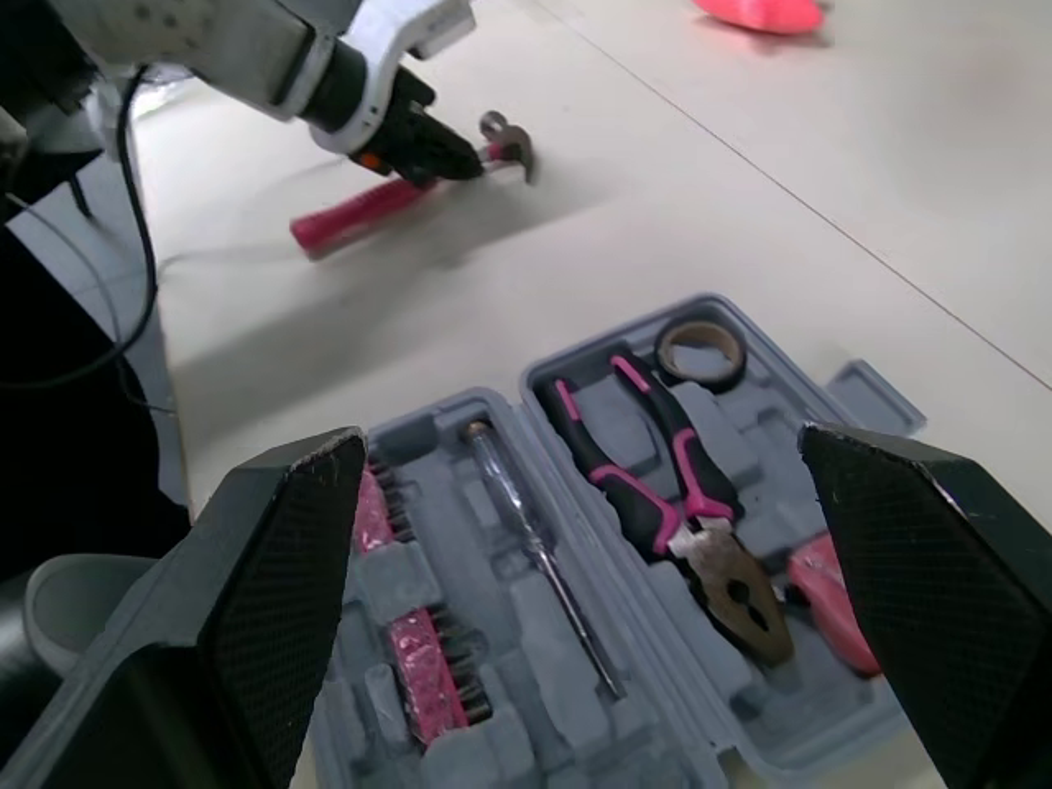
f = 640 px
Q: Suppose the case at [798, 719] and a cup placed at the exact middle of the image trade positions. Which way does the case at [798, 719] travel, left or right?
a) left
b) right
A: a
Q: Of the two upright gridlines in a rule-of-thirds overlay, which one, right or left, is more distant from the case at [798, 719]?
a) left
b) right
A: a
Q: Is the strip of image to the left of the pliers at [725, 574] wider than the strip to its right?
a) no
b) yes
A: b
